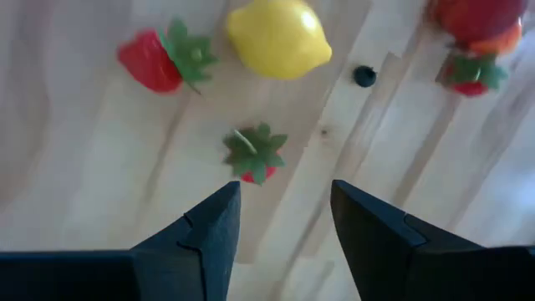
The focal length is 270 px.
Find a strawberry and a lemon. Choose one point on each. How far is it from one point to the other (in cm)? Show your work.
Strawberry: pixel (255, 160), depth ≈ 16.3 cm
Lemon: pixel (273, 28), depth ≈ 13.3 cm
Difference in the image plane ≈ 6.6 cm
Depth difference = 16.3 - 13.3 = 3.0 cm
Distance = sqrt(difference in the image plane^2 + depth difference^2) = sqrt(6.6^2 + 3.0^2) = 7.2 cm
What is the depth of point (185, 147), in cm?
17.4
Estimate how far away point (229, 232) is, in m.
0.084
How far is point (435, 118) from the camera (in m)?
0.239
